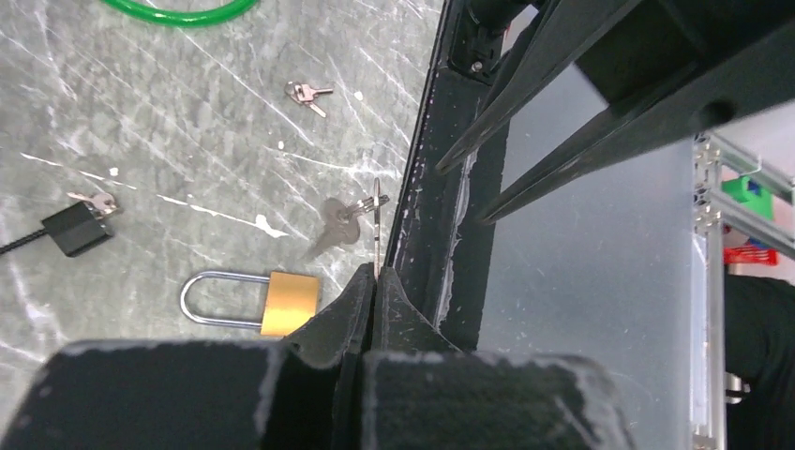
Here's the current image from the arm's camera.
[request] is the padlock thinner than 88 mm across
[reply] Yes.
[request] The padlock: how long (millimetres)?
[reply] close to 115 mm
